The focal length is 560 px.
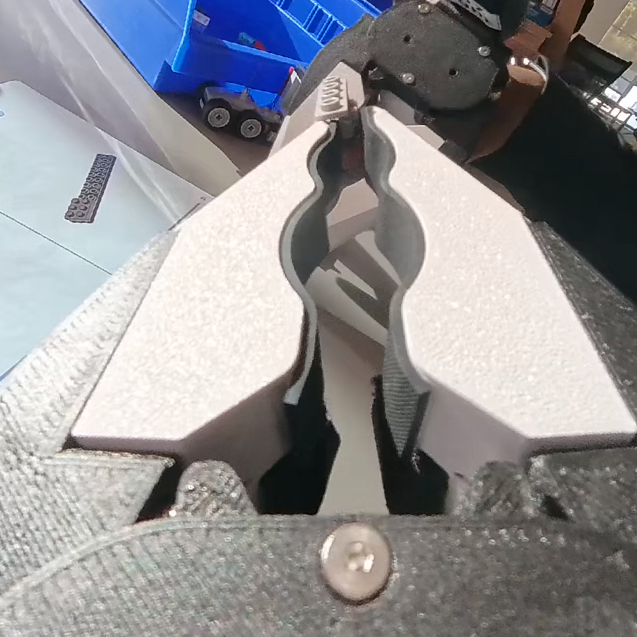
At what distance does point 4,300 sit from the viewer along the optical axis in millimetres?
198

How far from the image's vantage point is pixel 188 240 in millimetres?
94

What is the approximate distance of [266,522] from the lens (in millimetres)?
60

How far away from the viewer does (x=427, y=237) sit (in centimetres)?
9.1

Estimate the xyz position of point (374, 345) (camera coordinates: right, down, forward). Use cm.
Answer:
(2.9, 0.8, 28.9)

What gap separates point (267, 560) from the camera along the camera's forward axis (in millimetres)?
58

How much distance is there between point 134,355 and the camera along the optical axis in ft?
0.26

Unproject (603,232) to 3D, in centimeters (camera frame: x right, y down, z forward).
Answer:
(19.5, -6.2, 36.9)

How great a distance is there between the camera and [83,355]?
0.08 metres

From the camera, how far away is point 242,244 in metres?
0.09

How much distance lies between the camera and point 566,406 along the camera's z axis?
70 millimetres
